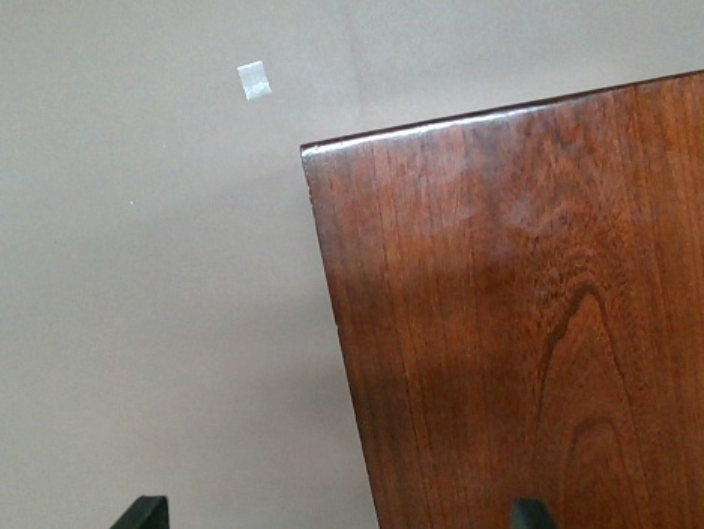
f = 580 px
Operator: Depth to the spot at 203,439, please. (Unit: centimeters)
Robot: approx. 60.9 cm
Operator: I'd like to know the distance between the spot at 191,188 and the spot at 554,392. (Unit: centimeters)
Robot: approx. 37.9 cm
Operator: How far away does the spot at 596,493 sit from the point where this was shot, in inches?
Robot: approx. 14.7 in
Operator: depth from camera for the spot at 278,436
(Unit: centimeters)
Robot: approx. 60.4 cm
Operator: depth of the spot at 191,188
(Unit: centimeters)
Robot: approx. 56.4 cm
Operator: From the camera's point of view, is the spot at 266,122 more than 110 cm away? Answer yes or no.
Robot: no
